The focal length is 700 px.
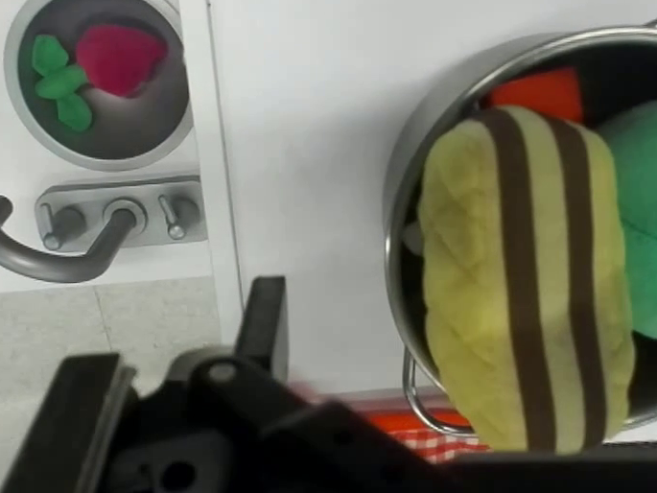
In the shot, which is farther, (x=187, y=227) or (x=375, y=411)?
(x=187, y=227)

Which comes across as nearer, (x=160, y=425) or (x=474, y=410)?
(x=160, y=425)

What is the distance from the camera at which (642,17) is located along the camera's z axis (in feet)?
0.74

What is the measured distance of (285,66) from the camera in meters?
0.23

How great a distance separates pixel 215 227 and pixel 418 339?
0.267 ft

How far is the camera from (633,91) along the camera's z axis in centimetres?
20.1

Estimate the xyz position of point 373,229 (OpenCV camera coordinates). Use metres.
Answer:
(0.016, -0.006, 0.248)

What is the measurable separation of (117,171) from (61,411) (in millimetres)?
554

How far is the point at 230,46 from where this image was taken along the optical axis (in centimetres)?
22.6

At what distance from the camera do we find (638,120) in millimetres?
184

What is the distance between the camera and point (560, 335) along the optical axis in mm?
163

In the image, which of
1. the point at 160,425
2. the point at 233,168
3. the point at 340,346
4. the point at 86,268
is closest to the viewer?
the point at 160,425

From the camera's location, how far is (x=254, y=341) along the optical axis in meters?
0.13

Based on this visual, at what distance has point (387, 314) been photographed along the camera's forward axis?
10.19 inches

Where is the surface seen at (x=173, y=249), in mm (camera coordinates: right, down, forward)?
(-141, 3, 645)

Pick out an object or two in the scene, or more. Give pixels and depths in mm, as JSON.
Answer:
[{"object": "sponge", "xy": [527, 285], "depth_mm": 161}]

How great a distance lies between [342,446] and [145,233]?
0.57 metres

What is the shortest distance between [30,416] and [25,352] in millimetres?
127
